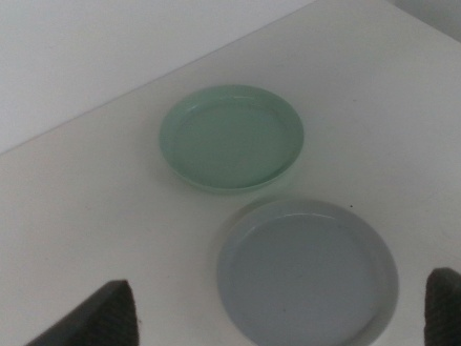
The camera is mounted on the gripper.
Query: tool tip to the grey bowl at pixel (307, 276), distance please
a) 15 cm b) 41 cm c) 24 cm
Result: b
